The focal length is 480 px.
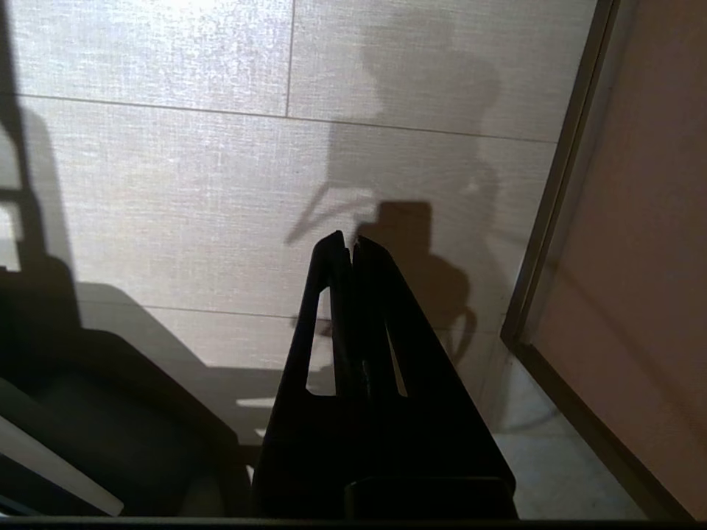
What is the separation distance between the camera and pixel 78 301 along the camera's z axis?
1.505ft

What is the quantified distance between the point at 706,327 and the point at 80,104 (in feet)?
1.604

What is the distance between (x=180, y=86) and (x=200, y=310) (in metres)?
0.215

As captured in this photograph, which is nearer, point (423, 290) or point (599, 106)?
point (599, 106)

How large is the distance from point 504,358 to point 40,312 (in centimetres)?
48.9

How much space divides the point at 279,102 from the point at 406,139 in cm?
11.8

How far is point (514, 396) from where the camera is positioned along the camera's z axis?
54.6 centimetres

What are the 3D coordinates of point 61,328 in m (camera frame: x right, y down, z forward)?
(-0.304, 0.066, 0.467)

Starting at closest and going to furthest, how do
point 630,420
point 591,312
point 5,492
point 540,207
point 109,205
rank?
point 5,492 → point 630,420 → point 591,312 → point 109,205 → point 540,207

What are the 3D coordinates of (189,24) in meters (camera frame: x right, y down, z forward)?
(-0.137, -0.199, 0.383)

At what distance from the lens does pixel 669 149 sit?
33.4cm

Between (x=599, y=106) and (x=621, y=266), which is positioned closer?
(x=621, y=266)

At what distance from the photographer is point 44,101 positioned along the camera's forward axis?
1.280 feet

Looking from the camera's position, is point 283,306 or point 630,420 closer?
point 630,420

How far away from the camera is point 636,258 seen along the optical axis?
355 millimetres

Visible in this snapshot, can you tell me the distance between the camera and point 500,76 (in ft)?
1.390

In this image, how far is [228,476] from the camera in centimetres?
53.1

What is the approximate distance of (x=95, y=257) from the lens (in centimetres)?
44.4

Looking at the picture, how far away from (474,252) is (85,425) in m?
0.387

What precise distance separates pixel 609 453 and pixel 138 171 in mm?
443

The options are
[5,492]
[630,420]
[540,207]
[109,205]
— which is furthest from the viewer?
[540,207]

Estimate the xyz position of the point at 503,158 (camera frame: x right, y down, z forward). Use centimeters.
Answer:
(13.5, -9.8, 44.9)

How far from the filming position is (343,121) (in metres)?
0.424
